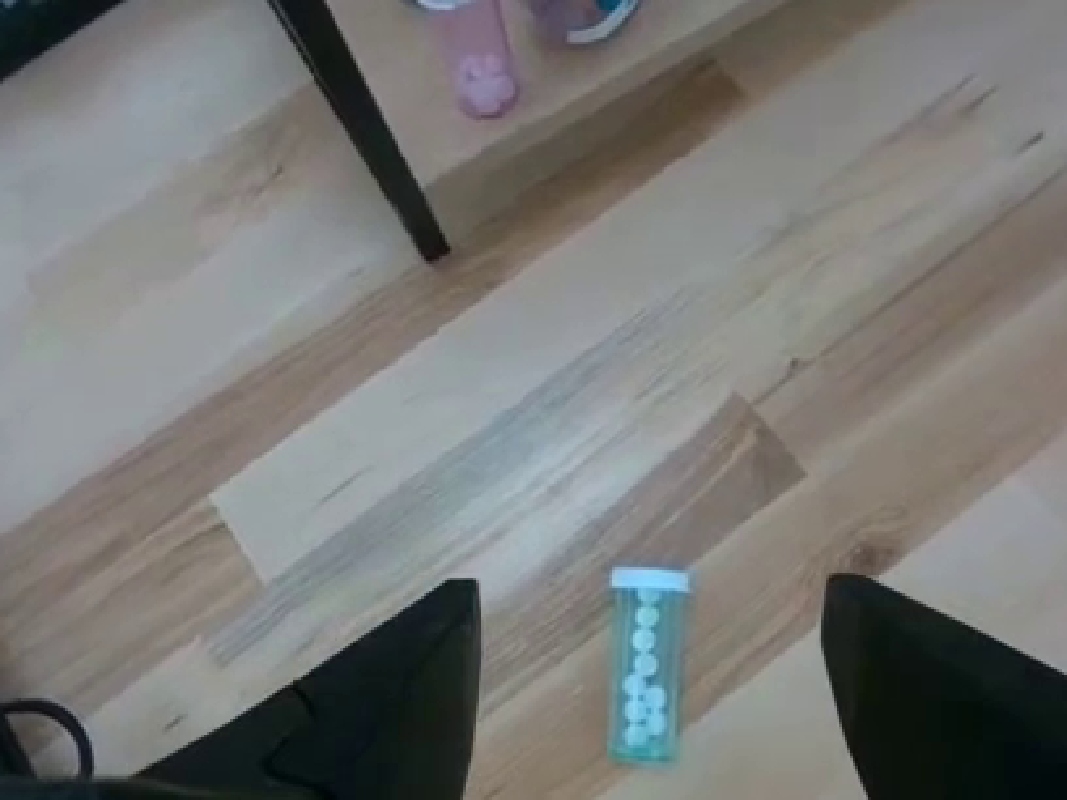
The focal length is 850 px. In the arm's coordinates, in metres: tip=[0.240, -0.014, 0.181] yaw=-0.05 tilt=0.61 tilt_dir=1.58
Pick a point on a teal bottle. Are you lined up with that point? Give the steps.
Teal bottle: at (642, 662)
Where the gripper would land, going straight down: (628, 662)
Offset right in the image ≈ 0.005 m
Offset up in the image ≈ -0.001 m
Image right, in the arm's axes = (cos(yaw), sin(yaw)) = (cos(-0.05), sin(-0.05)) = (0.999, -0.050)
Image up, in the arm's axes = (-sin(yaw), cos(yaw)) = (0.050, 0.999)
Move = offset right × image right + offset up × image up = 0.005 × (0.999, -0.050) + (-0.001) × (0.050, 0.999) = (0.005, -0.001) m
Target = tip + move = (0.240, -0.014) + (0.005, -0.001) = (0.245, -0.015) m
Distance to move = √(0.005² + (-0.001)²) = 0.005 m
Lined up (within 0.02 m)? 0.005 < 0.02, so yes
